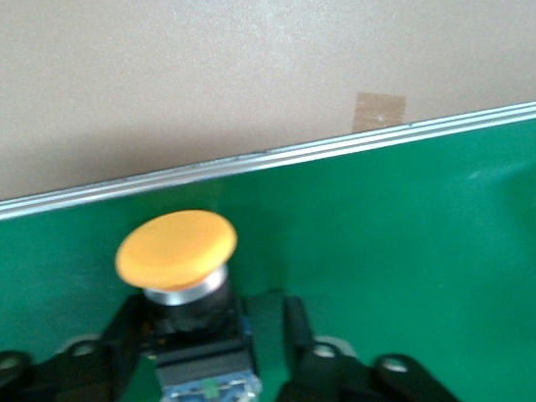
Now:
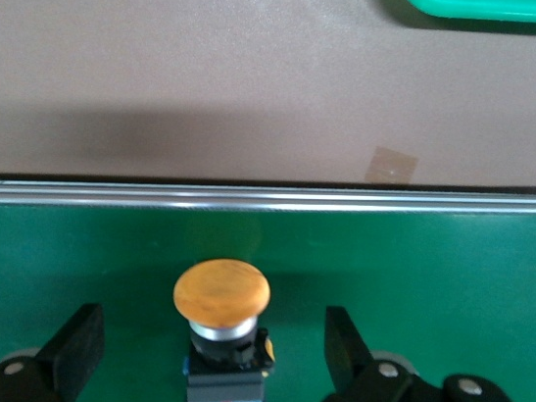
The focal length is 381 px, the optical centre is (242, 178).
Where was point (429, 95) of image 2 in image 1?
[402, 24]
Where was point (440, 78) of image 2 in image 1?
[409, 3]
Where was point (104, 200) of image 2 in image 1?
[54, 203]
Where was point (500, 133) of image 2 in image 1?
[490, 50]
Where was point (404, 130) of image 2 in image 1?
[383, 69]
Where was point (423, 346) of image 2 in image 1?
[456, 297]
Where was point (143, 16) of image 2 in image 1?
[71, 4]
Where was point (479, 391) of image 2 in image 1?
on the gripper
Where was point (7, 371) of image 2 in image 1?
on the gripper
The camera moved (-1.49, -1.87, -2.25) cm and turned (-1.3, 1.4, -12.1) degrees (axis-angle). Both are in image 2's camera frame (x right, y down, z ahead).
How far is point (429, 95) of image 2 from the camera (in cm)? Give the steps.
In image 1: (402, 24)
Lens distortion: small
Corrected for the turn = (402, 24) rotated by (1.3, -1.4, 12.1) degrees = (422, 52)
Parallax in y = 52 - 95 = -43 px
Pixels from centre = 52 - 178 = -126 px
Depth = (focal length * move down - pixels from centre * move ahead) / parallax = (381 * (-1.87) - (-126) * (-2.25)) / (-43) = (-712.47 - 283.5) / (-43) = -995.97 / (-43) = 23.2 cm
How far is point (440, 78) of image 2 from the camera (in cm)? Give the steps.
In image 1: (409, 3)
Lens distortion: small
Corrected for the turn = (409, 3) rotated by (1.3, -1.4, 12.1) degrees = (433, 33)
Parallax in y = 33 - 78 = -45 px
Pixels from centre = 33 - 178 = -145 px
Depth = (focal length * move down - pixels from centre * move ahead) / parallax = (381 * (-1.87) - (-145) * (-2.25)) / (-45) = (-712.47 - 326.25) / (-45) = -1038.72 / (-45) = 23.1 cm
